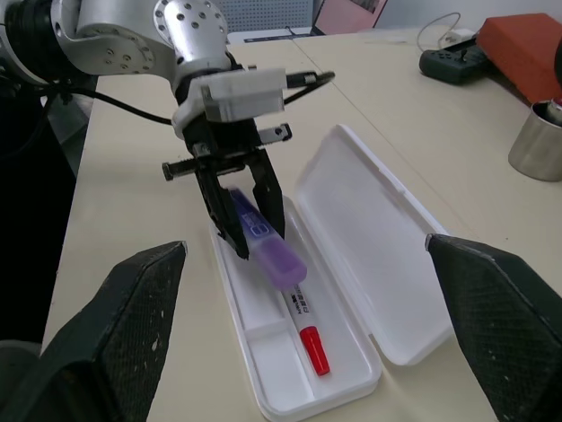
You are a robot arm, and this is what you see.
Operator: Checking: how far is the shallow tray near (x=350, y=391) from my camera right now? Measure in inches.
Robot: 9.2 inches
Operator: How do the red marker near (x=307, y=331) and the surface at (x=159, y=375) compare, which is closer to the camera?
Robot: The surface at (x=159, y=375)
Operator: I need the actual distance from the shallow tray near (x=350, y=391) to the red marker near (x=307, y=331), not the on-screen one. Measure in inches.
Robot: 1.9 inches
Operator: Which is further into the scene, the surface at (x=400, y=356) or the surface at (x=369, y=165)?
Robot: The surface at (x=369, y=165)
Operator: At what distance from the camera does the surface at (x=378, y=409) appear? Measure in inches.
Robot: 9.1 inches
